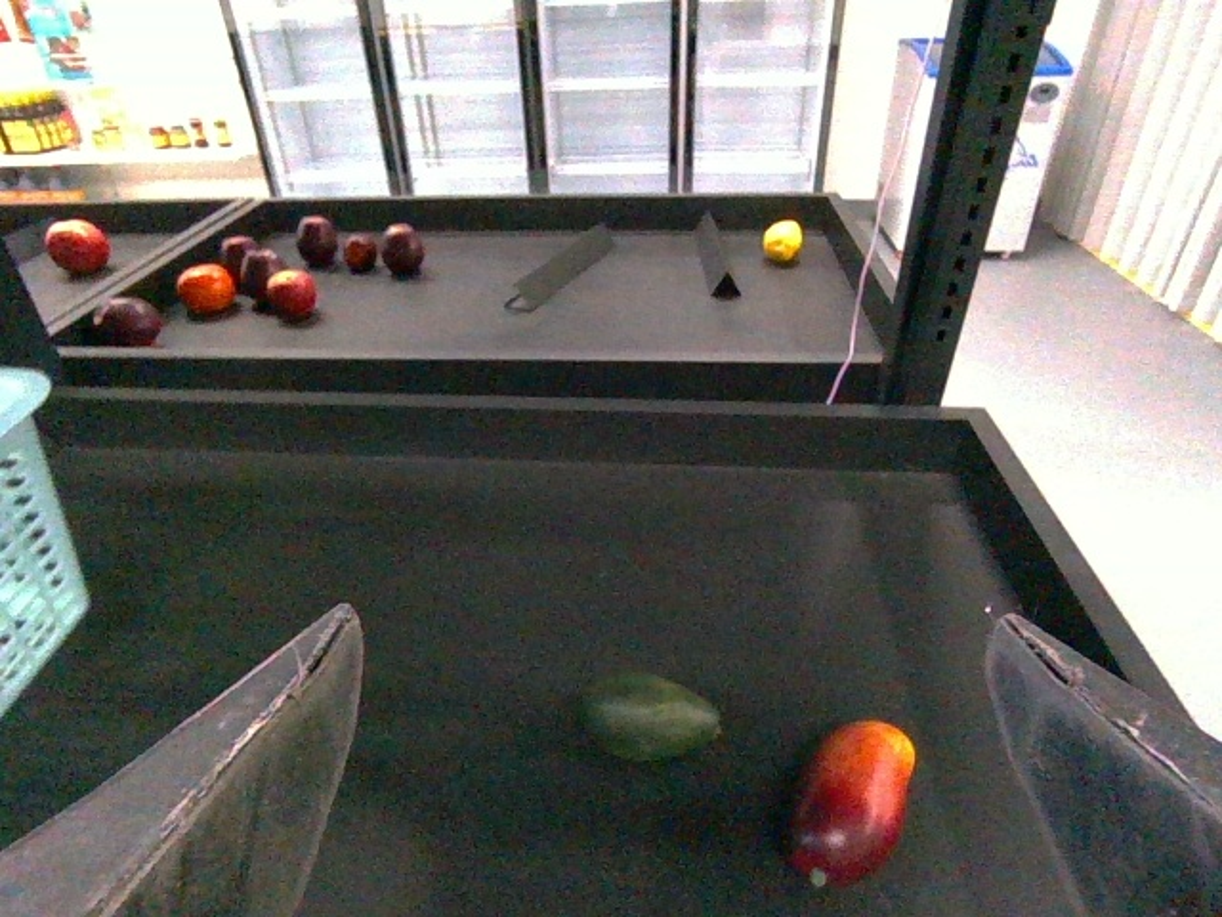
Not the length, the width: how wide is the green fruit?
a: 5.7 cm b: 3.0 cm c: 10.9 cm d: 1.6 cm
a: 5.7 cm
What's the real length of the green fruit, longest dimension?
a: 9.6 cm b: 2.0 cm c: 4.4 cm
a: 9.6 cm
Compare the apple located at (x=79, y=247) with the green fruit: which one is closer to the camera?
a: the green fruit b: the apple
a: the green fruit
